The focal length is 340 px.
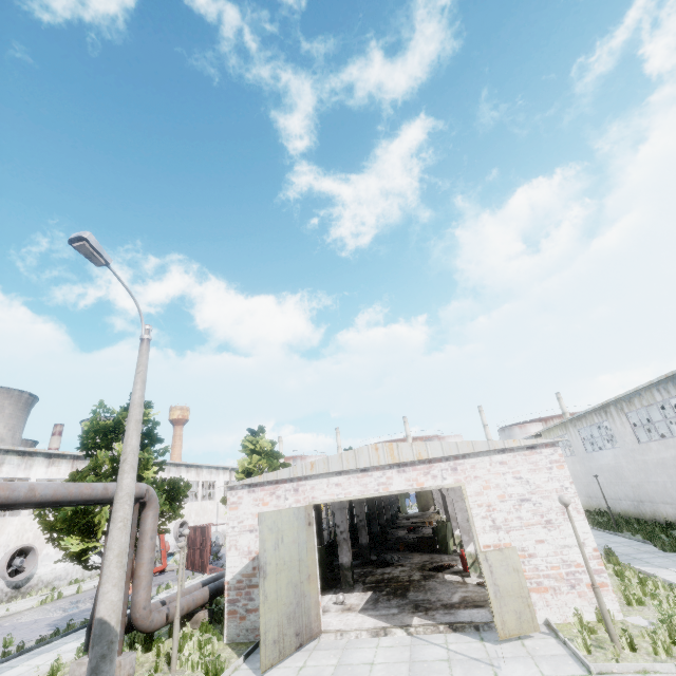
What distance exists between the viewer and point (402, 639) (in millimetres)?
10266

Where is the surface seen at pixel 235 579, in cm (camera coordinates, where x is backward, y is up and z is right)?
(-1242, -887, -378)

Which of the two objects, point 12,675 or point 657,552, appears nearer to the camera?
point 12,675

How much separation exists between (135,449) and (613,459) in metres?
32.3

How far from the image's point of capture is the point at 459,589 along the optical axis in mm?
13836

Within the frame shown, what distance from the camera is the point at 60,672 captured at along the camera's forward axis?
10.7 meters

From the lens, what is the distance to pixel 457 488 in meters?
16.7

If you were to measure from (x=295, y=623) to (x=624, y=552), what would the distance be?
16625 millimetres

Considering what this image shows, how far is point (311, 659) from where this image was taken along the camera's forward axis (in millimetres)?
9734

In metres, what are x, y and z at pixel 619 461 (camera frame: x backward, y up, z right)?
(-25.22, -9.18, 21.00)

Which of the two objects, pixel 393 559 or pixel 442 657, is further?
pixel 393 559

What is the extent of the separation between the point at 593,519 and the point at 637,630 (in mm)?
19311

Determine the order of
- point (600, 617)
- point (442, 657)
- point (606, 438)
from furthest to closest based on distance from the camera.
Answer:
1. point (606, 438)
2. point (600, 617)
3. point (442, 657)

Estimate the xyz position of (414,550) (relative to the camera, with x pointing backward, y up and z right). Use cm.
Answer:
(-2316, -1458, 525)

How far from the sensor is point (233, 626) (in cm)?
1184

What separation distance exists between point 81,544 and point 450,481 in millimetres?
12751

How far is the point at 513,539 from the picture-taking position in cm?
1105

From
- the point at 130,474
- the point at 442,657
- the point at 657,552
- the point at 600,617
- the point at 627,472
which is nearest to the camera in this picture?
the point at 130,474

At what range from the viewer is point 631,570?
42.7 ft

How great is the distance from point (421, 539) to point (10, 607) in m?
27.2

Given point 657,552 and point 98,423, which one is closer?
point 98,423

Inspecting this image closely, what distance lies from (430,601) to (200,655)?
8.19 metres

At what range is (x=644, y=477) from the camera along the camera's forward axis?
22750 millimetres
